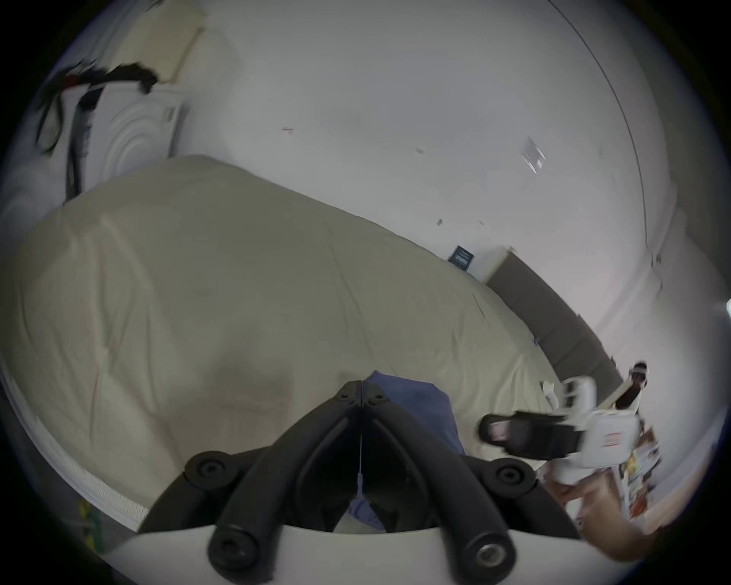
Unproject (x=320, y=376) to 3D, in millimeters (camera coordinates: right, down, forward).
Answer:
(-64, 117, 286)

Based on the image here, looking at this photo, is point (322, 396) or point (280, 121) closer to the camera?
point (322, 396)

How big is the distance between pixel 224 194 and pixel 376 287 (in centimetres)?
55.9

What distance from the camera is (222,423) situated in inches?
6.71

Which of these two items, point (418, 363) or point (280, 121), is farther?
point (280, 121)

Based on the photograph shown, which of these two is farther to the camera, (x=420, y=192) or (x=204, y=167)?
(x=420, y=192)

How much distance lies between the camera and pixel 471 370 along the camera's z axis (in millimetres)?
489

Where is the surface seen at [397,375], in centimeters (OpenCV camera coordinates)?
(5.6, 14.5, 36.0)

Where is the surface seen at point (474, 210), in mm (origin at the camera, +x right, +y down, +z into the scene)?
(685, -521, 1190)

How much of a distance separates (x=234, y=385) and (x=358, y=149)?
43.04 inches

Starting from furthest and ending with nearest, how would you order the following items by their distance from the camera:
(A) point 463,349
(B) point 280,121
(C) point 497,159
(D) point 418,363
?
(C) point 497,159 > (B) point 280,121 > (A) point 463,349 > (D) point 418,363

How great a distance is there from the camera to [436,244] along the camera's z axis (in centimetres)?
130.7

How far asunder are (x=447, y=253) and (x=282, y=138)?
1188 mm

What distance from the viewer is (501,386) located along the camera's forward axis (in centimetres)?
50.2

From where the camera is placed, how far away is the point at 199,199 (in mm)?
450

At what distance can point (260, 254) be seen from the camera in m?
0.42

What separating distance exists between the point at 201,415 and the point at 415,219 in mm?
1258

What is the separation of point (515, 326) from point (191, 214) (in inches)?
55.00

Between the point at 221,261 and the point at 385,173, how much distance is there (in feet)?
3.11

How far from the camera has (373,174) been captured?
1.01 m

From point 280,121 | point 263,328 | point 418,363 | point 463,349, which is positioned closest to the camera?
point 263,328

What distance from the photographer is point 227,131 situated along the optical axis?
73.7 centimetres

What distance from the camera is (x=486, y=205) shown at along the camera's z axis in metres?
1.17
